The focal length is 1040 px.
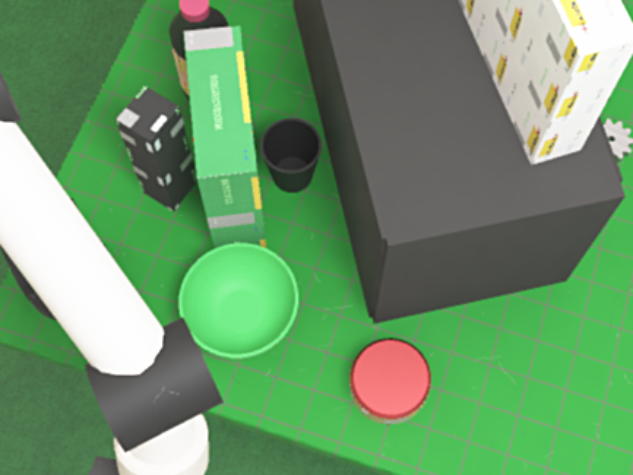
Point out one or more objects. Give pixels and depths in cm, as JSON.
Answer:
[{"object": "cup", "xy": [291, 154], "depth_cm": 120.3}]

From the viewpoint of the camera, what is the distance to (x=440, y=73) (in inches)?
38.31

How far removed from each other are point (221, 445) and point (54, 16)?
90.1 centimetres

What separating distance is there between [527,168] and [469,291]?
20.9 centimetres

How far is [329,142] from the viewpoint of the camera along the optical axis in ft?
3.878

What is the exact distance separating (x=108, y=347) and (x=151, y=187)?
0.420 metres

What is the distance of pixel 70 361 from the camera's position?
3.702 feet

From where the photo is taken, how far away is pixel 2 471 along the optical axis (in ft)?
5.732

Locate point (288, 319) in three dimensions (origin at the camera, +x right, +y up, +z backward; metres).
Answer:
(-0.029, -0.086, -1.113)

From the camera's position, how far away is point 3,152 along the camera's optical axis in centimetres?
71.9

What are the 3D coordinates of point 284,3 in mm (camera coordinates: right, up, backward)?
(-41, 292, -1287)

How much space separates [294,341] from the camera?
1.135 meters

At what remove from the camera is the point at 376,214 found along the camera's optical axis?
0.922 meters

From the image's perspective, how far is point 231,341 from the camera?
3.705ft
